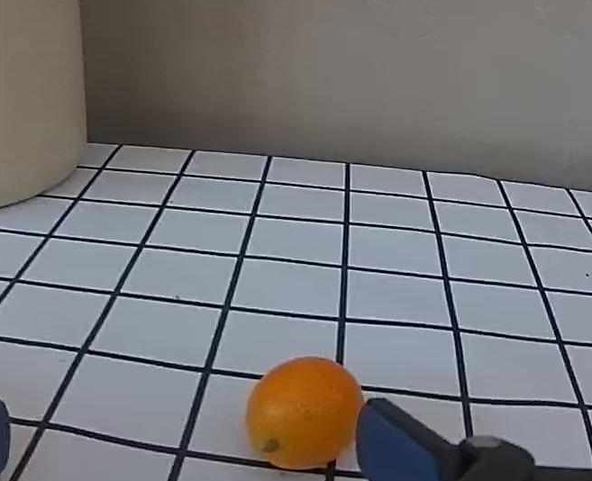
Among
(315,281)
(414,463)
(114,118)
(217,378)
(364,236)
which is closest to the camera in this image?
(414,463)

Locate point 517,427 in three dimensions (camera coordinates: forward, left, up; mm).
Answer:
(222, -80, -65)

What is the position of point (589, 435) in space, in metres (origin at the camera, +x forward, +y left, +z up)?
(0.219, -0.108, -0.068)

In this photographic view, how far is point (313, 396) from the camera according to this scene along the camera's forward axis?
18.9 cm

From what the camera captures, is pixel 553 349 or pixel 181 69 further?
pixel 181 69

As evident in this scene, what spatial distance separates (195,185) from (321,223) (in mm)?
76

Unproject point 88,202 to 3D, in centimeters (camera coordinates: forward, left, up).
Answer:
(34.0, 10.8, 2.0)

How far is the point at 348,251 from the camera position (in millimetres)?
317

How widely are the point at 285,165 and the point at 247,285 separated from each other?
127 millimetres

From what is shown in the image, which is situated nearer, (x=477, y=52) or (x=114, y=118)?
(x=477, y=52)

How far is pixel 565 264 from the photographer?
1.055ft

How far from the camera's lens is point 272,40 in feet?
1.318

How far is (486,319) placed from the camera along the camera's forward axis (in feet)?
0.907

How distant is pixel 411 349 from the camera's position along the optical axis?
0.842ft

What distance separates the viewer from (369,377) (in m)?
0.241

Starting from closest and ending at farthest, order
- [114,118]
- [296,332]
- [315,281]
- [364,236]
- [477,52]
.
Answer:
[296,332] → [315,281] → [364,236] → [477,52] → [114,118]

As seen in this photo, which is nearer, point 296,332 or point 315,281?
point 296,332

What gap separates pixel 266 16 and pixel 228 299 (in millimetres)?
200

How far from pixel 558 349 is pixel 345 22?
0.232 m

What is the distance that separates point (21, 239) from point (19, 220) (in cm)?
2.0

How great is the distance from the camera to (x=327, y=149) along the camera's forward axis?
0.431m

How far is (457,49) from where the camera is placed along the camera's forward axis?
394 millimetres

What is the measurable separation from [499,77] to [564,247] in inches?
4.81
